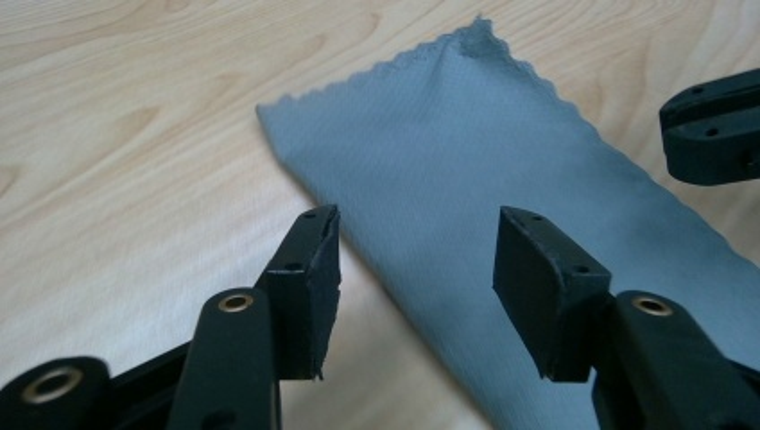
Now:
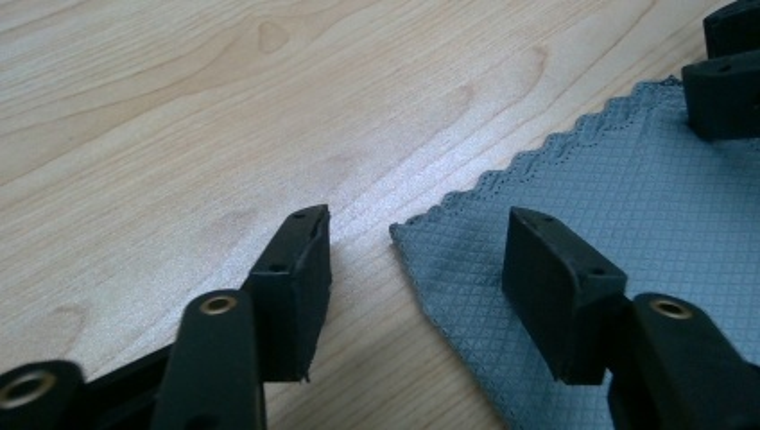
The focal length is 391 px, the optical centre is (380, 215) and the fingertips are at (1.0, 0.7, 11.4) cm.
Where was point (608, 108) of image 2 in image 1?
[418, 48]
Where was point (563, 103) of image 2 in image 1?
[388, 45]
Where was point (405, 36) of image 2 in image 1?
[279, 4]
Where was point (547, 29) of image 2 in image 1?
[381, 3]
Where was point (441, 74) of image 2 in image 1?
[303, 28]
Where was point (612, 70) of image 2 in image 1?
[423, 28]
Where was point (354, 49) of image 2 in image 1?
[240, 11]
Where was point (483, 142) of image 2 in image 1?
[331, 67]
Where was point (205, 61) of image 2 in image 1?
[122, 15]
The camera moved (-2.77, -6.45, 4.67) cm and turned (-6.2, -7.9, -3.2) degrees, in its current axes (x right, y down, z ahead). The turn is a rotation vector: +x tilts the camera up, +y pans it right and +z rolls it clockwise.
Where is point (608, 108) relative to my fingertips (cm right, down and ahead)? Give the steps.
Match in image 1: (418, 48)
Lens distortion: small
Corrected for the turn = (418, 48) rotated by (6.2, 7.9, 3.2) degrees = (489, -6)
Parallax in x = 489 - 608 = -119 px
Pixels from centre = 489 - 380 = 109 px
Depth = (focal length × move right - pixels from centre × move ahead) / parallax = (391 × (-2.77) - 109 × 4.67) / (-119) = (-1083.07 - 509.03) / (-119) = -1592.1 / (-119) = 13.4 cm
Right of the camera = (x - centre x) × depth / focal length = (608 - 380) × 13.4 / 391 = 7.8 cm
Down from the camera = (y - centre y) × depth / focal length = (108 - 215) × 13.4 / 391 = -3.7 cm
Offset = (right, down, depth) - fingertips = (7.8, -3.7, 13.4) - (1.0, 0.7, 11.4) = (6.8, -4.4, 2.0) cm
Would the fingertips close on that exact spot? no
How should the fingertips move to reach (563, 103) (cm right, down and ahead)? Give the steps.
Match in image 1: (388, 45)
Lens distortion: small
Corrected for the turn = (388, 45) rotated by (6.2, 7.9, 3.2) degrees = (456, -9)
Parallax in y = -9 - 103 = -112 px
Pixels from centre = -9 - 215 = -224 px
Depth = (focal length × move down - pixels from centre × move ahead) / parallax = (391 × (-6.45) - (-224) × 4.67) / (-112) = (-2521.95 - (-1046.08)) / (-112) = -1475.87 / (-112) = 13.2 cm
Right of the camera = (x - centre x) × depth / focal length = (563 - 380) × 13.2 / 391 = 6.2 cm
Down from the camera = (y - centre y) × depth / focal length = (103 - 215) × 13.2 / 391 = -3.8 cm
Offset = (right, down, depth) - fingertips = (6.2, -3.8, 13.2) - (1.0, 0.7, 11.4) = (5.2, -4.5, 1.8) cm
Would the fingertips close on that exact spot? no
